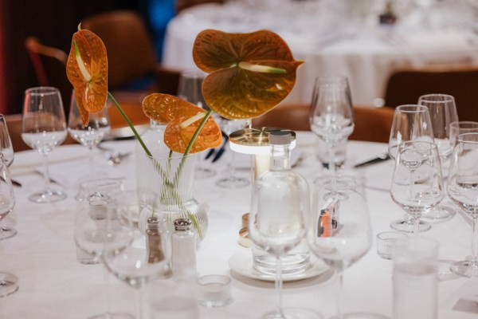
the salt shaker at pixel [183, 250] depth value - 161.9cm
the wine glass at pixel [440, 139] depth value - 200.7cm
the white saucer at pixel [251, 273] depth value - 165.8cm
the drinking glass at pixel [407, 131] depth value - 196.9cm
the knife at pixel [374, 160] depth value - 221.1cm
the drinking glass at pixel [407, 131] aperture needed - 7.7cm
